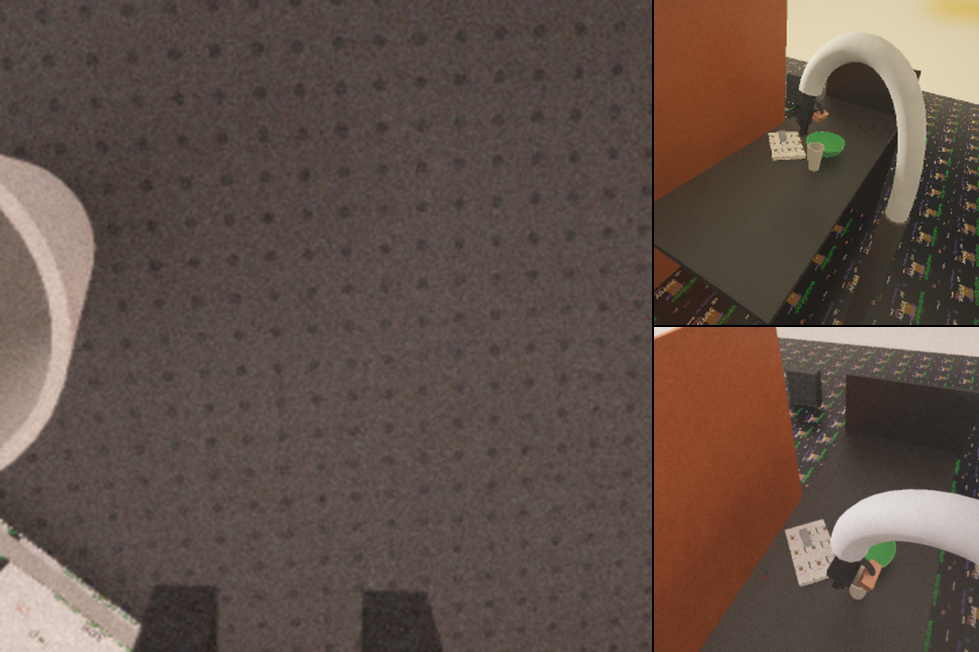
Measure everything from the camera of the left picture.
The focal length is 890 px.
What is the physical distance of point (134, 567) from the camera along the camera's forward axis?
27.5 centimetres

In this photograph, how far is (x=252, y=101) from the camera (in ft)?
0.822

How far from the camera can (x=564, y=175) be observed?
26.5cm

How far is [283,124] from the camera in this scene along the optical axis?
253 millimetres

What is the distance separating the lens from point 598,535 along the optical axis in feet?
0.956

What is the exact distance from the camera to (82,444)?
26.5 centimetres

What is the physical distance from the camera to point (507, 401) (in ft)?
0.911
